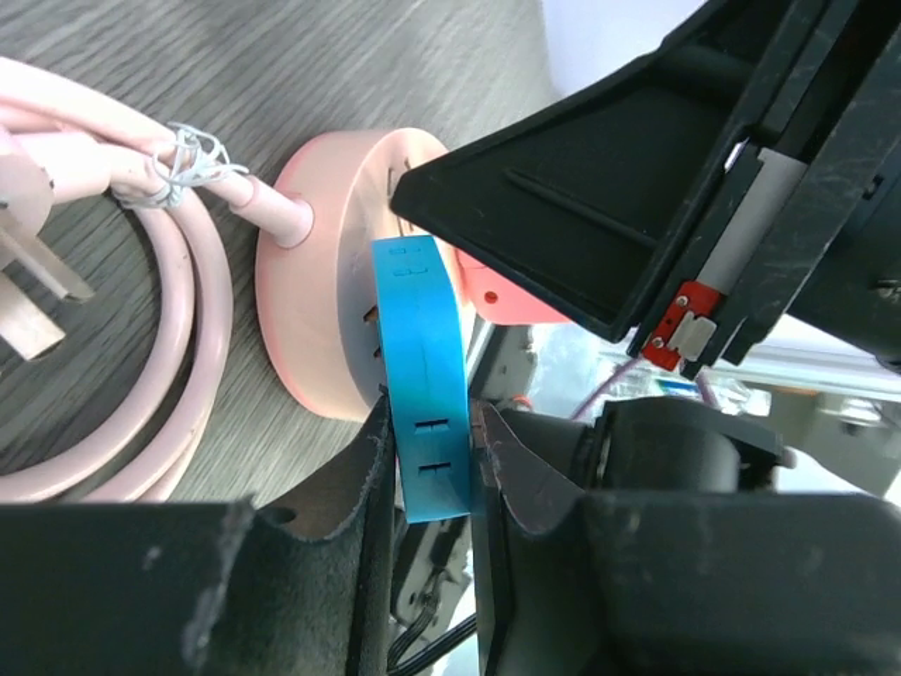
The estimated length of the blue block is 67 mm.
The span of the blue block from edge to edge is 17 mm.
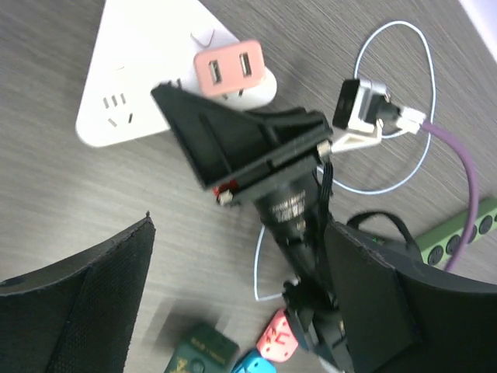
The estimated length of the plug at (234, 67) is 39 mm.
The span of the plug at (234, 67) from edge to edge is 25 mm.
